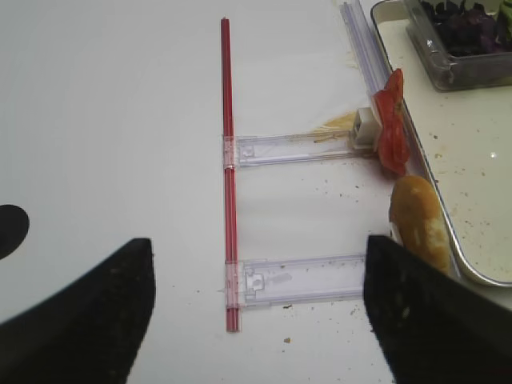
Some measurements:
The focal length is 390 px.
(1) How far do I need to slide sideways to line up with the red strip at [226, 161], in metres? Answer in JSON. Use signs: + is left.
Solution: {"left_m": 0.030}
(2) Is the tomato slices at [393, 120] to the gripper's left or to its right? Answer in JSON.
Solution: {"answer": "right"}
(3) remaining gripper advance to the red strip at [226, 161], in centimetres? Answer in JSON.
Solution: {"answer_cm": 27.7}
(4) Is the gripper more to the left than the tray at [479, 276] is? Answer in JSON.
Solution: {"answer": true}
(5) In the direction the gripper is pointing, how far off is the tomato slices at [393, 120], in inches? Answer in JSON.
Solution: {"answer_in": 9.4}
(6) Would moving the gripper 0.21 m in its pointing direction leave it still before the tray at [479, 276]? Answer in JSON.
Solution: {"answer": false}
